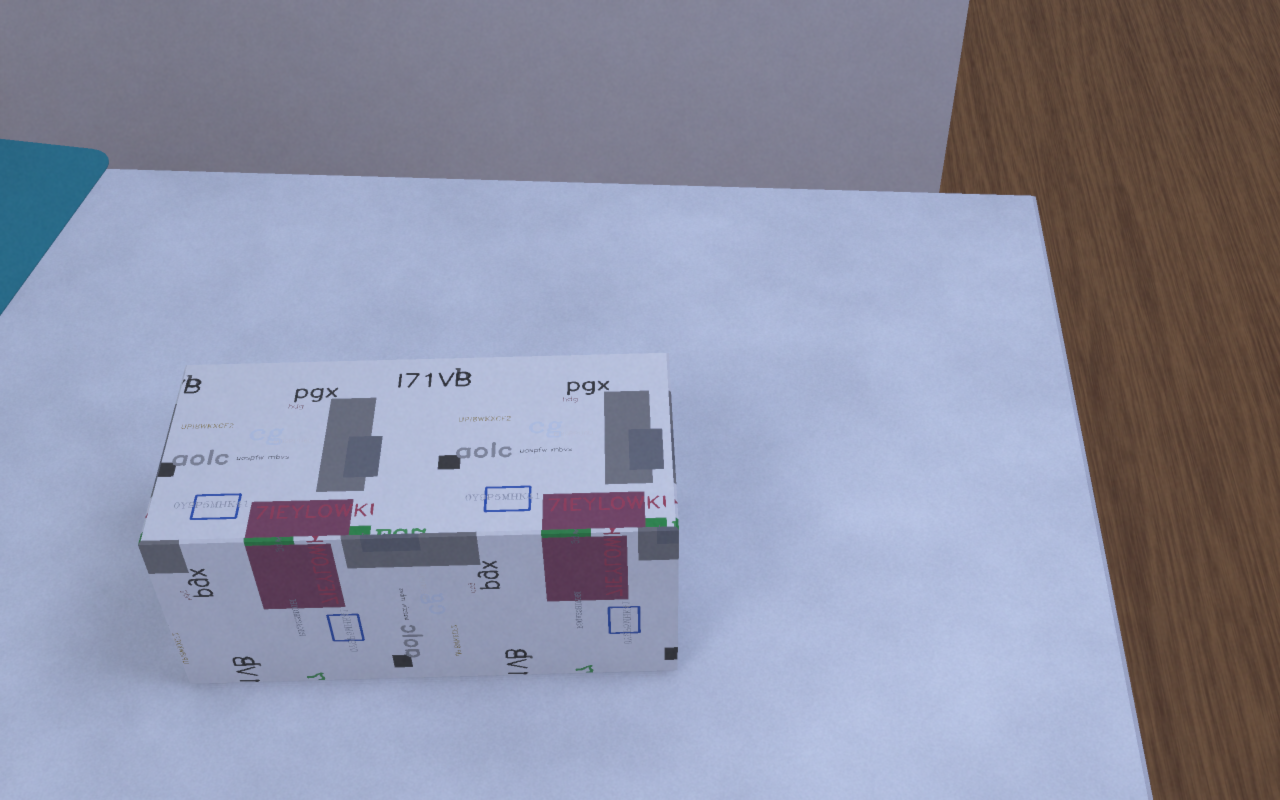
How far apart, point to point, are the surface at <186, 449> and the surface at <401, 640>?
roughly 81 mm
Work out how far the surface at <157, 494> is from the camera's viewpoint.
Roughly 419 mm.
Which one is more distant from the lens: the surface at <401, 640> or the surface at <1278, 0>?
The surface at <1278, 0>, by depth.
What's the distance to the surface at <688, 523> from the camera position?
Roughly 495 mm from the viewpoint.
what is distance of the surface at <550, 432> to the camera
The depth is 434 mm.
Please report the distance between the lens and the surface at <186, 449>.
Maybe 431 mm.
